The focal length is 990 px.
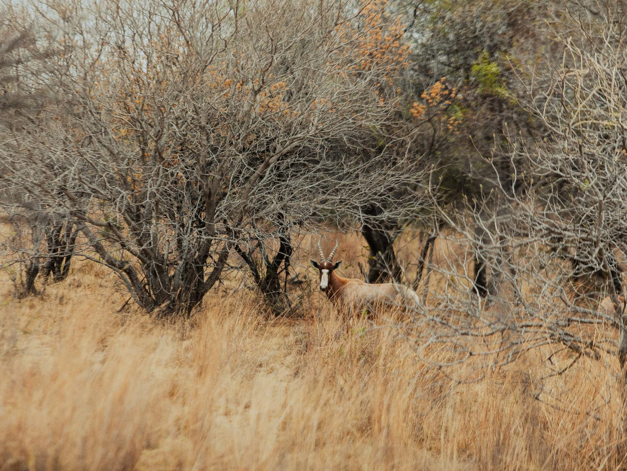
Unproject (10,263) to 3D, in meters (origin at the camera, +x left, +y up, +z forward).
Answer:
(4.16, -0.38, 13.55)

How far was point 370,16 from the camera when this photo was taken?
48.2ft

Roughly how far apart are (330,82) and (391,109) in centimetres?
188

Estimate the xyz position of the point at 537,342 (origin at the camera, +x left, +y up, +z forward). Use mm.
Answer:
(-2188, -1043, 9641)

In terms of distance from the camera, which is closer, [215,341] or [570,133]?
[570,133]

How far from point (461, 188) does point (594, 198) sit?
14.3 metres

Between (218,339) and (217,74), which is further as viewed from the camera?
(217,74)

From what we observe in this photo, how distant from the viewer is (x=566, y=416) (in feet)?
26.2

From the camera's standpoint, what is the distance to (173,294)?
12.8m

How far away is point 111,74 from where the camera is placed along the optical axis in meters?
12.6

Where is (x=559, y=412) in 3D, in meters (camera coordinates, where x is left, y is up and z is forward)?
(-2.03, -1.46, 8.15)

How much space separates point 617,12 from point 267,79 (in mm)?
5292

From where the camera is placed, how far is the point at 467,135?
18.4 metres

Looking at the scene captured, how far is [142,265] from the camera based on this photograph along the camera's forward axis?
12.9 metres

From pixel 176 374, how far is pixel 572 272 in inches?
142

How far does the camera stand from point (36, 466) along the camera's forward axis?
496 centimetres

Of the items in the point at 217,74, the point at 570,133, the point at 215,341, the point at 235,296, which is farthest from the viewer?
the point at 235,296

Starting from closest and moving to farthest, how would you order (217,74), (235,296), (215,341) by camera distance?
(215,341) < (217,74) < (235,296)

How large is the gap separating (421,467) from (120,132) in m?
7.94

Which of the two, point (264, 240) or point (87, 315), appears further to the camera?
point (264, 240)

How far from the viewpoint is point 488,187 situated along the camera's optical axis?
2175 cm

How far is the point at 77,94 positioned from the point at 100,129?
93cm

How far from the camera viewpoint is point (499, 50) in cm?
1792
